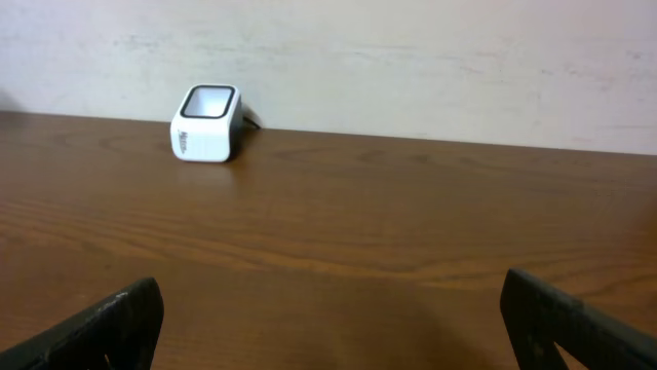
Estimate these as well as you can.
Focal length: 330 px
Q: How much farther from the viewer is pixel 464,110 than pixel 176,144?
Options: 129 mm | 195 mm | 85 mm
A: 85 mm
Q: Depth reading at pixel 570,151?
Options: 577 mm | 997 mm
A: 577 mm
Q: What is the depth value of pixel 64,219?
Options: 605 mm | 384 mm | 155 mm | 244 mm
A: 384 mm
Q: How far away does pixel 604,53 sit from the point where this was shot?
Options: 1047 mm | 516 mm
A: 516 mm
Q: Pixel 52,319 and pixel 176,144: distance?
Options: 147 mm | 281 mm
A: 281 mm
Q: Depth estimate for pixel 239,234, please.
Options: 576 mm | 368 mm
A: 368 mm
